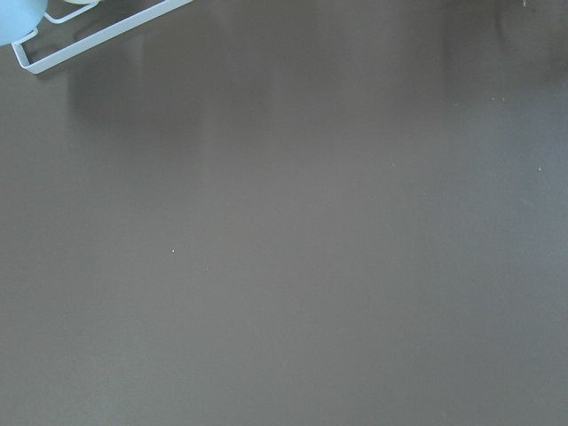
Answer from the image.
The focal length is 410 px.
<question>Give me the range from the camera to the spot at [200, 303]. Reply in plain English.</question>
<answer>Somewhere near 35.2 centimeters.</answer>
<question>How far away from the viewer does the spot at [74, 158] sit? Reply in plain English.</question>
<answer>The camera is 35.9 centimeters from the spot at [74, 158].</answer>
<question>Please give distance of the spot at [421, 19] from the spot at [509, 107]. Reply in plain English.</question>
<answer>10.6 centimeters or so.</answer>
